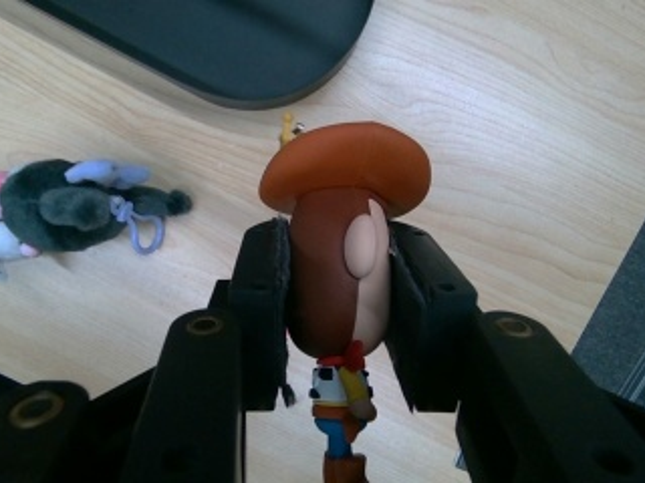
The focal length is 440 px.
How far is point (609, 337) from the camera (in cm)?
100.5
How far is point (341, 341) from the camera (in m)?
0.085
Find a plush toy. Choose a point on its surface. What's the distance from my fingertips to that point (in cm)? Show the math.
Where the fingertips would meet: pixel (332, 266), depth: about 11.2 cm
Plush toy: pixel (59, 206), depth: about 20.7 cm
Ahead = object depth - fingertip depth = 20.7 - 11.2 = 9.5 cm
Right of the fingertips: about -12.2 cm
Down from the fingertips: about -2.3 cm
Distance = sqrt(ahead^2 + right^2 + down^2) = sqrt(9.5^2 + (-12.2)^2 + (-2.3)^2) = 15.6 cm
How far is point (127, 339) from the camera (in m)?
0.298
